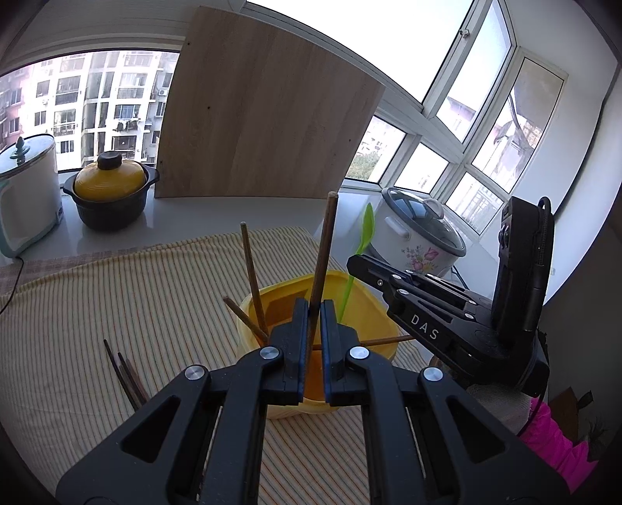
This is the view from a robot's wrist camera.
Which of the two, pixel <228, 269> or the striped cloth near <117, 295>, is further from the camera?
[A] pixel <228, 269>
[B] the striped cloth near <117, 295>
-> A
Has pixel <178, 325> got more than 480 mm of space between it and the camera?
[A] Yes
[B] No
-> B
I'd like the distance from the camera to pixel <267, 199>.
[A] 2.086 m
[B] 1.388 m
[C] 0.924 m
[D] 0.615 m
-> D
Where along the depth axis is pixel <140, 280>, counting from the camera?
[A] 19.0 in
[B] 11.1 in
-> B
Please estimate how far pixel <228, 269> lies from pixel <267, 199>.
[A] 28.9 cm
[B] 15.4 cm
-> A
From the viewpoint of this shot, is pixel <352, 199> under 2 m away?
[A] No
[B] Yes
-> B
